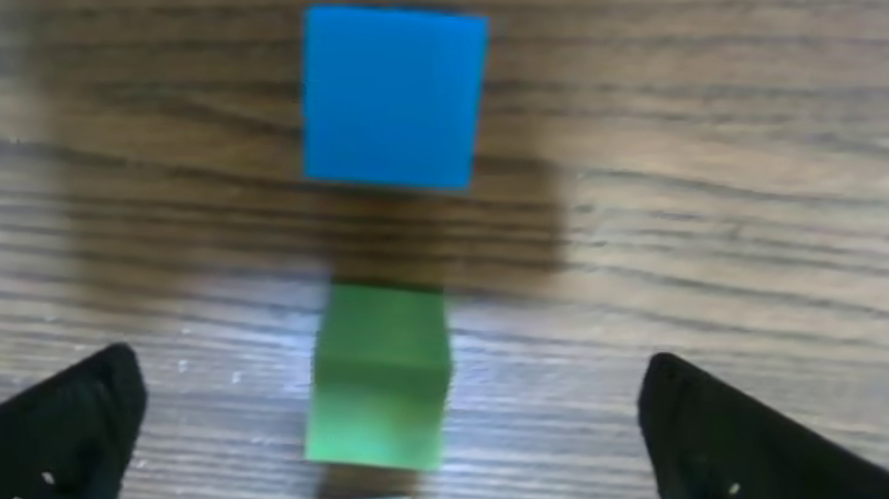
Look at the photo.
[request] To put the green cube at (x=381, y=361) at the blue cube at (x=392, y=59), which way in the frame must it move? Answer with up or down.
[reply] up
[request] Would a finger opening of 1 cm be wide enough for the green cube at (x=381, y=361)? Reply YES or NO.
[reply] NO
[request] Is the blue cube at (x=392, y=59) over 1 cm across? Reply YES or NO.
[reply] YES
